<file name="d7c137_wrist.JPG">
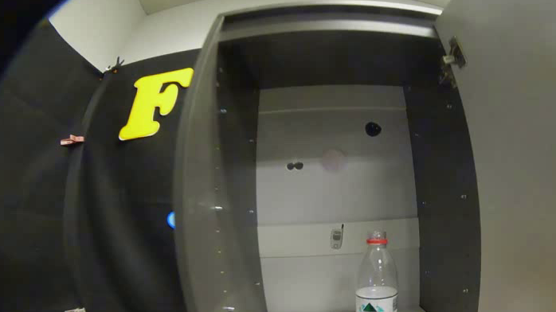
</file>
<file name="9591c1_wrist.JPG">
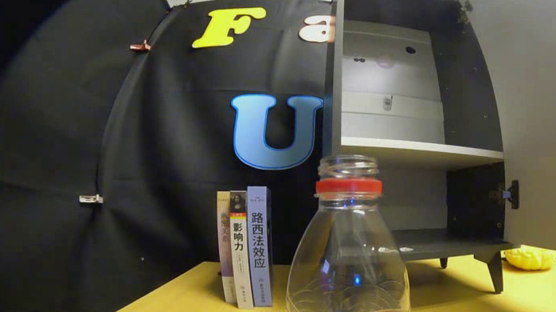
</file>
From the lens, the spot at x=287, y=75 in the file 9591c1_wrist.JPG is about 93.5 cm away.
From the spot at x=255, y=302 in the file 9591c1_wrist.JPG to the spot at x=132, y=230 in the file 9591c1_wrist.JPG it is 61.8 cm.
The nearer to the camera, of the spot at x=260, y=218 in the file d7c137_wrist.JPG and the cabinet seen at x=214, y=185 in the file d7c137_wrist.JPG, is the cabinet seen at x=214, y=185 in the file d7c137_wrist.JPG.
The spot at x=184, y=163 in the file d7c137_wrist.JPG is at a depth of 28.4 cm.
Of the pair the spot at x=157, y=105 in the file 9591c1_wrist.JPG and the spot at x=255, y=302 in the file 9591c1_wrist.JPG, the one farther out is the spot at x=157, y=105 in the file 9591c1_wrist.JPG.
